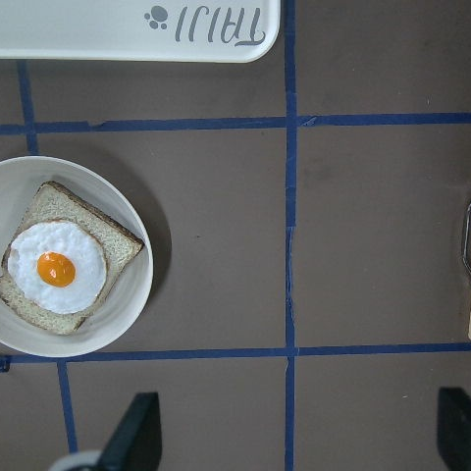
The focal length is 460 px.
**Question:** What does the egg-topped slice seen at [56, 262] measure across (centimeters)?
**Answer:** Approximately 9.1 centimeters.

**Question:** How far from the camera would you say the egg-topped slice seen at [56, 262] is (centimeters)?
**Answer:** Approximately 42.4 centimeters.

